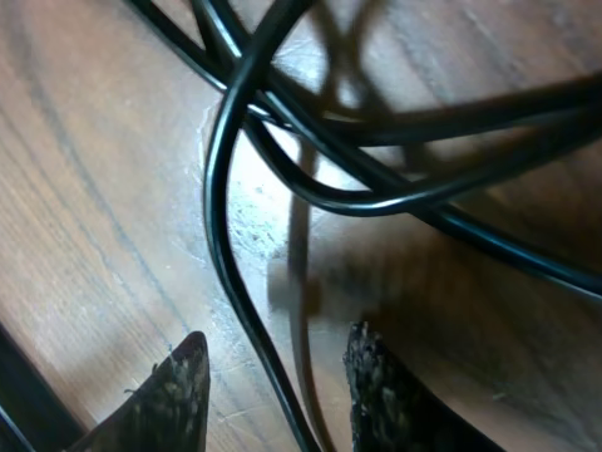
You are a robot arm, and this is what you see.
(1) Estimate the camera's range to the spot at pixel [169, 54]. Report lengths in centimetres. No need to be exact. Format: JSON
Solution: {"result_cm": 9}
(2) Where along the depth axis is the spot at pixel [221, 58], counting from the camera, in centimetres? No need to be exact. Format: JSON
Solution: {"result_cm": 8}
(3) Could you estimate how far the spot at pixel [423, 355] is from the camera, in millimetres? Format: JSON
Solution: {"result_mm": 90}
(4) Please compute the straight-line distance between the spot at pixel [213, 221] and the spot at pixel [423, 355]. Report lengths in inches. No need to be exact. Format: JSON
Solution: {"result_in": 2}
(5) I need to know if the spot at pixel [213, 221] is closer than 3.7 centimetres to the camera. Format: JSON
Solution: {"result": false}
